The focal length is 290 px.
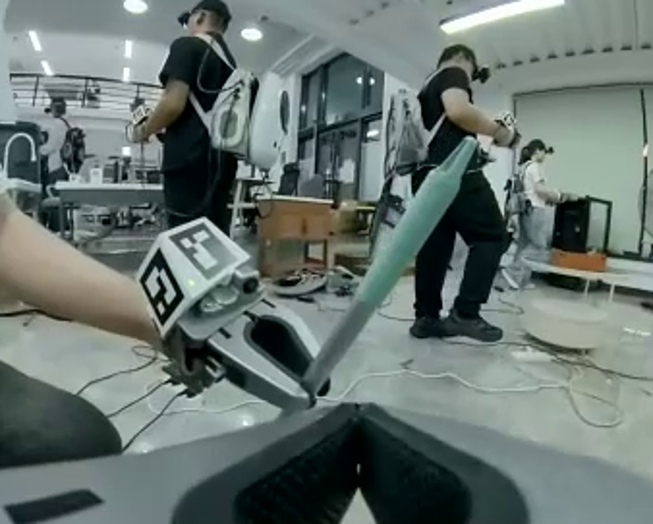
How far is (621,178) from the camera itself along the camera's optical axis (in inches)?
99.72

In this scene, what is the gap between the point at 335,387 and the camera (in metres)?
1.056

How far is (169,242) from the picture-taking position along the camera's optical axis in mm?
240

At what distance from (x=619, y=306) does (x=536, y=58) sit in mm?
3374

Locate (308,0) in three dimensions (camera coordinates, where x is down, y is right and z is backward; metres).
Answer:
(-2.868, -0.268, -2.584)

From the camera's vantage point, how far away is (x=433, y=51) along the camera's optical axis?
131.29 inches

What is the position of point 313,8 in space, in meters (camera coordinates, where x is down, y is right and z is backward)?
(-2.832, -0.203, -2.668)

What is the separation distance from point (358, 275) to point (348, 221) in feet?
9.282

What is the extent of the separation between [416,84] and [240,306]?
4.842m

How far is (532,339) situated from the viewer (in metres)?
1.433

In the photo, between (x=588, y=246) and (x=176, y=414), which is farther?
(x=588, y=246)

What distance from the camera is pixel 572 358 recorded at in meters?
1.160

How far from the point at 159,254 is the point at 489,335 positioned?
1.630 m

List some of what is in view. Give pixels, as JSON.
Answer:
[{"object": "handle", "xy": [393, 258]}]

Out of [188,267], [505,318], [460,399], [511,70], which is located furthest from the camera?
[511,70]

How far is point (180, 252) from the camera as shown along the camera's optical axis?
24.3 cm

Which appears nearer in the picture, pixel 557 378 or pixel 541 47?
pixel 557 378

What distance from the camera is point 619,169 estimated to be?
99.76 inches
